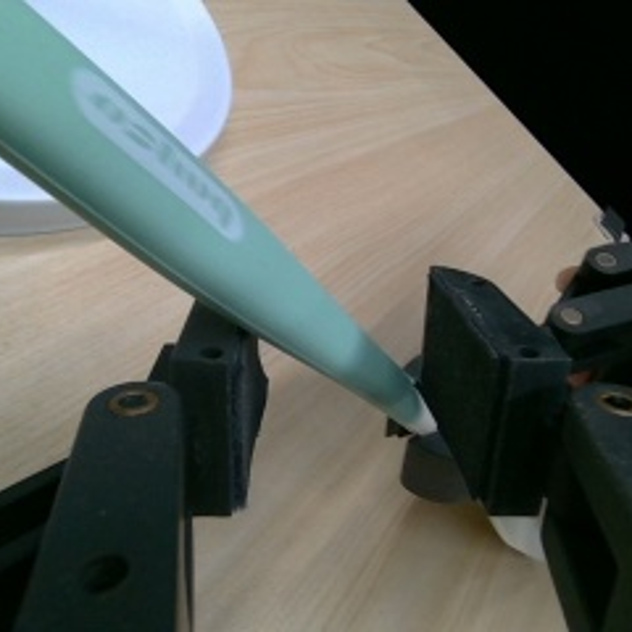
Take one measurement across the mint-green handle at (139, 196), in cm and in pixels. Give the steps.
Real size ≈ 1.2 cm
Endpoints: (109, 233), (181, 146)
Size in the image = √((181 − 109)² + (233 − 146)²) = 113 px
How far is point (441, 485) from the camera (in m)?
0.136
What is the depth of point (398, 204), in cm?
27.3
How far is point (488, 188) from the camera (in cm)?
35.0
